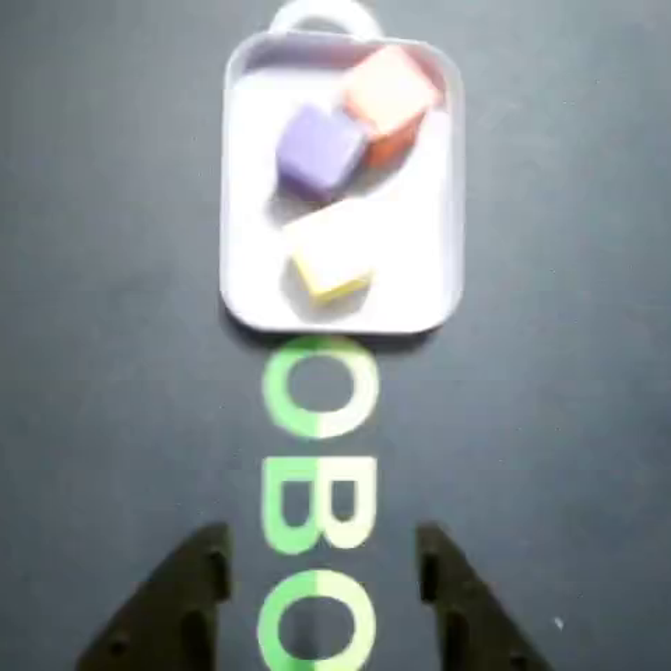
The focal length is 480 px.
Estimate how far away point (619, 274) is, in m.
0.19
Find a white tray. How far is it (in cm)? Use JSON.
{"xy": [445, 210], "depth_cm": 18.5}
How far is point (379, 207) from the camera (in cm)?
18.1
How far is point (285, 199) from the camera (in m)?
0.18
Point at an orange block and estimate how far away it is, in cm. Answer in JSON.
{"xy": [387, 91], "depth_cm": 16.8}
